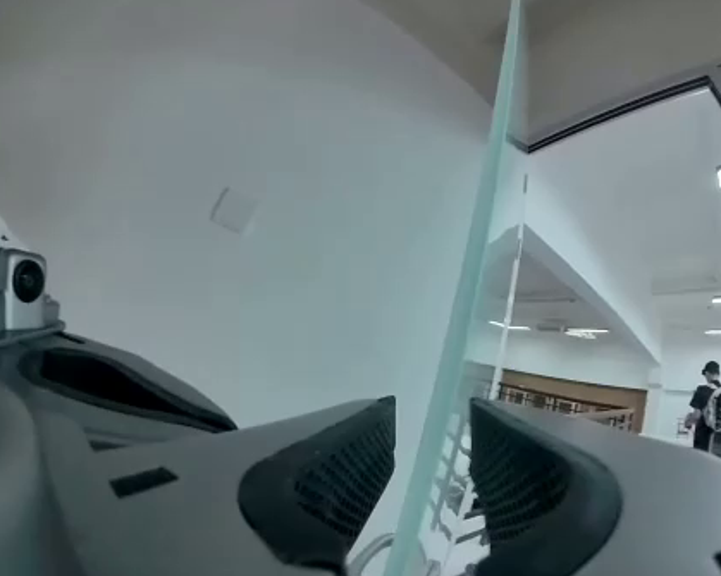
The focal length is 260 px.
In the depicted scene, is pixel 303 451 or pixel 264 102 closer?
pixel 303 451

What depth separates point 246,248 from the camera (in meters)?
0.593

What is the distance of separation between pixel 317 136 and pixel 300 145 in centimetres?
5.4

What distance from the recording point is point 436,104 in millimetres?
769

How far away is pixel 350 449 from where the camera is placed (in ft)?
0.259

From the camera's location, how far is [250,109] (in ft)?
1.880

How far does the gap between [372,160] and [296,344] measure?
52.8 centimetres

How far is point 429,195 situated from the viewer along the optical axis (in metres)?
0.768

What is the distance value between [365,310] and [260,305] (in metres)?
0.260

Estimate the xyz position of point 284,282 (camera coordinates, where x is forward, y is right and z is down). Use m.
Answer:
(0.625, -0.178, -0.012)

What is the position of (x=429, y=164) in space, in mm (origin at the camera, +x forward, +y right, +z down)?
(766, 207, -403)

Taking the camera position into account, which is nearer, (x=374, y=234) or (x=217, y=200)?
(x=217, y=200)

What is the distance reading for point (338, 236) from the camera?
66.9 cm

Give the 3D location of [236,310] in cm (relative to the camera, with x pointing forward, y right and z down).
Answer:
(58.7, -27.9, 5.0)

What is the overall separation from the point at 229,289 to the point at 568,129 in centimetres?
130.9

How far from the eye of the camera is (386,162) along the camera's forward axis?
2.331 ft

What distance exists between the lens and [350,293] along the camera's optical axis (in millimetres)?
683

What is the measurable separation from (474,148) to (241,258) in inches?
33.76

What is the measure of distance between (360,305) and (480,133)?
819mm

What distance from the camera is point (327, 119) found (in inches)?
25.39
